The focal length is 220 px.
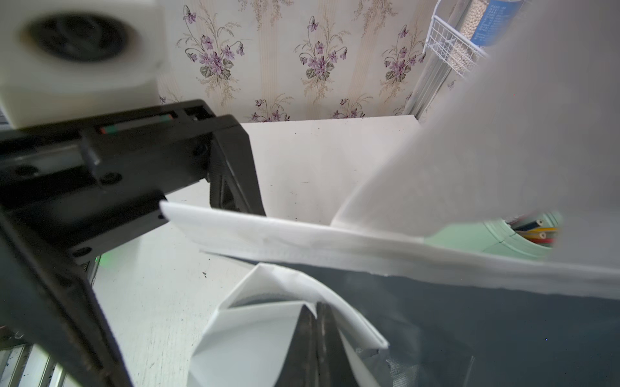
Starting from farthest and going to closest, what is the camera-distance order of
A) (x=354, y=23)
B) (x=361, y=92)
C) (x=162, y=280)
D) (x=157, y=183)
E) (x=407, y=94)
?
(x=407, y=94) > (x=361, y=92) > (x=354, y=23) > (x=162, y=280) > (x=157, y=183)

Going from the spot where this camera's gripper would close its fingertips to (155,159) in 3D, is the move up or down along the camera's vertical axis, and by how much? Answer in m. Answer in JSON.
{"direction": "up", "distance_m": 0.066}

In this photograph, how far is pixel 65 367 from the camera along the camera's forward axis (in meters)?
0.072

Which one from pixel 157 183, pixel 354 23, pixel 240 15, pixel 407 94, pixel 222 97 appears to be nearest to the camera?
pixel 157 183

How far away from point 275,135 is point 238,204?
0.418 metres

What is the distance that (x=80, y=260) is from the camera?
0.368 ft

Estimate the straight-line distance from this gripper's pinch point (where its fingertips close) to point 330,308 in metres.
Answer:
0.008

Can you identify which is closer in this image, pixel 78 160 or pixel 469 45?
pixel 78 160

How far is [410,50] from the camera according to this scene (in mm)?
541

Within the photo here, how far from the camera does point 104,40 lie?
0.199ft

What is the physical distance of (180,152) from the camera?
0.375 ft

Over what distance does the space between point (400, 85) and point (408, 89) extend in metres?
0.032

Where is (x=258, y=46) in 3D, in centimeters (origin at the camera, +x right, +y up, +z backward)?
(-11.4, 28.8, -46.1)

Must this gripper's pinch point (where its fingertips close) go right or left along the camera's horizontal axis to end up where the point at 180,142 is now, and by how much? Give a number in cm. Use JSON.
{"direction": "left", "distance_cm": 6.7}

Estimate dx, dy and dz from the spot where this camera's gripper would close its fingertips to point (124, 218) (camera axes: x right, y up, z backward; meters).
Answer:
(-0.104, 0.037, -0.024)

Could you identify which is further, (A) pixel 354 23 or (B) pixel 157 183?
(A) pixel 354 23

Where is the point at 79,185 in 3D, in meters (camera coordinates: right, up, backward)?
(-0.101, 0.003, -0.094)

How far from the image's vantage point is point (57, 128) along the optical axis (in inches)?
3.40

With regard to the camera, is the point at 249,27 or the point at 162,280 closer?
the point at 162,280

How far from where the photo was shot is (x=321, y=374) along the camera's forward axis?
0.063 meters

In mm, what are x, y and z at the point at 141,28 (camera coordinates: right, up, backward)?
(-49, 44, -63)

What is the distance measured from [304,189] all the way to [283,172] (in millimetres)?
58

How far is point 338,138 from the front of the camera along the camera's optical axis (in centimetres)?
54.0

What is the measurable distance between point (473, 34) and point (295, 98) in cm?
37.5

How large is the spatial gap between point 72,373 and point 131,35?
103mm

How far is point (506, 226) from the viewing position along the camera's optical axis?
256mm

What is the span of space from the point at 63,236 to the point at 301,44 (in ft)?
1.641
